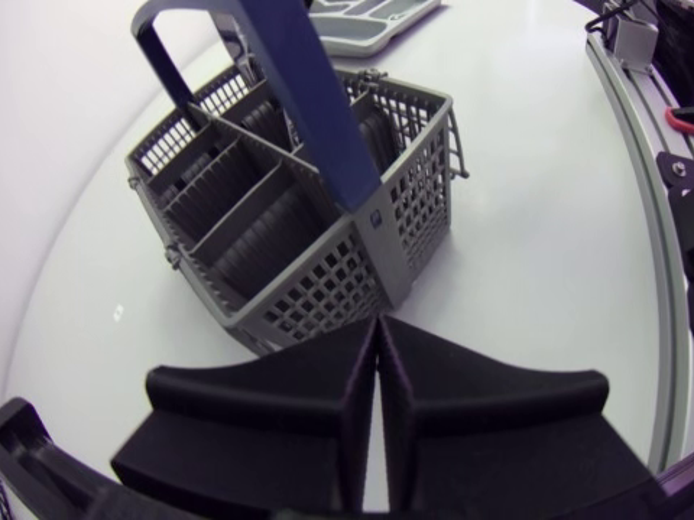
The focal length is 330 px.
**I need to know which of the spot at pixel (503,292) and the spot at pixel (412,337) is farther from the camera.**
the spot at pixel (503,292)

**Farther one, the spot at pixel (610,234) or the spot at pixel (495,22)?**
the spot at pixel (495,22)

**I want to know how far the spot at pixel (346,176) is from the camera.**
12.4 centimeters

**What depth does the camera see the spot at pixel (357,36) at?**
44.4 centimeters

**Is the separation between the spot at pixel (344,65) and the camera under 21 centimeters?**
no

